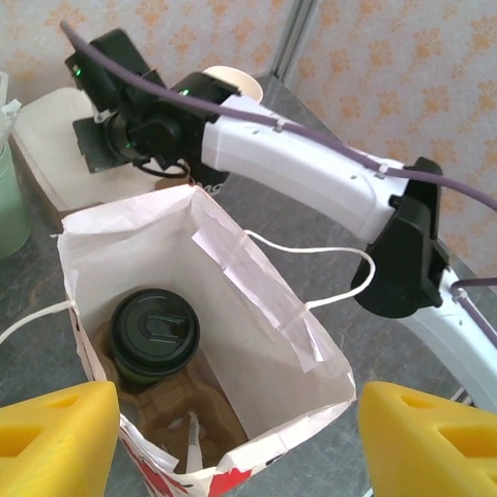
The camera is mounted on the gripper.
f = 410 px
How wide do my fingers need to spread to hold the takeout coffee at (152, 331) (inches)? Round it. The takeout coffee at (152, 331): about 3 in.
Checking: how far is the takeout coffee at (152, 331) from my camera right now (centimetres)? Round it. Depth: 39 cm.
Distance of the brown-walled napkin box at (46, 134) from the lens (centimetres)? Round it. Estimated at 60 cm.
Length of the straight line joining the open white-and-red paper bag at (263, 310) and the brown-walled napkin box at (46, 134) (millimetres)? Roughly 462 mm in a straight line.
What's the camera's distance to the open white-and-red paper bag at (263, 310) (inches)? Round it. 13 in from the camera.
